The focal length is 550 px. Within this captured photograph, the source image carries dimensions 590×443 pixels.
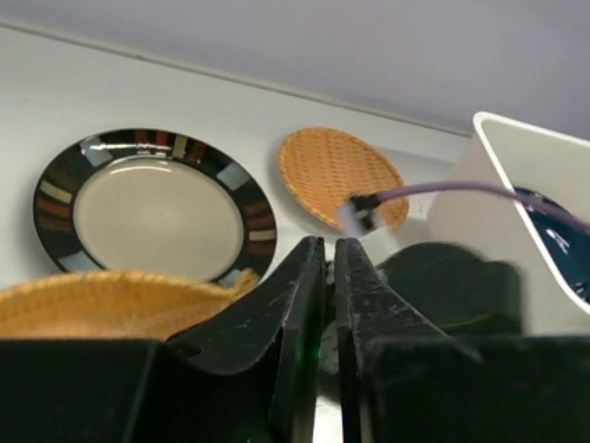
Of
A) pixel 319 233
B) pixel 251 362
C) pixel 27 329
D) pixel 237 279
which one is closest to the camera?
pixel 251 362

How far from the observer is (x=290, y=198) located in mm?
635

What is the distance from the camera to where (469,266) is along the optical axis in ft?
0.850

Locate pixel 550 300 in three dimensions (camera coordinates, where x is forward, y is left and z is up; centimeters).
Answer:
(45.8, -22.2, -6.9)

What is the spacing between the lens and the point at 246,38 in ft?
2.387

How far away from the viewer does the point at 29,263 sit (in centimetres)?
46.7

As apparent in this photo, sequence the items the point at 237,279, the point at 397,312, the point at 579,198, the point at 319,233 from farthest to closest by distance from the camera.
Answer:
the point at 579,198, the point at 319,233, the point at 237,279, the point at 397,312

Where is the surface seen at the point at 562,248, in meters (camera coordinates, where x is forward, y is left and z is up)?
(0.622, -0.319, -0.033)

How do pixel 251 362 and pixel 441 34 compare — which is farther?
pixel 441 34

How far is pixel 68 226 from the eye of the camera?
18.99 inches

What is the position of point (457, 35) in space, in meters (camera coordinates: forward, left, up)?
(0.768, -0.239, 0.274)

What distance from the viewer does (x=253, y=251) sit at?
21.28 inches

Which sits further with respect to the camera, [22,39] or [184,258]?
[22,39]

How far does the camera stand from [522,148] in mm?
645

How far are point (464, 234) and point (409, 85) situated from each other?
0.331 meters

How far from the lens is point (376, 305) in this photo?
0.094m

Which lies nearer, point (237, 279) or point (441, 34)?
point (237, 279)

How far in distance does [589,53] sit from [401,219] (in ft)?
1.544

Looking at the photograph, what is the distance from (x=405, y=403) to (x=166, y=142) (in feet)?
1.898

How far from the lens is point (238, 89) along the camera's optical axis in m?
0.735

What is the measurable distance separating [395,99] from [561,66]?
11.11 inches

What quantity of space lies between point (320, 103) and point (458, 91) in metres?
0.237
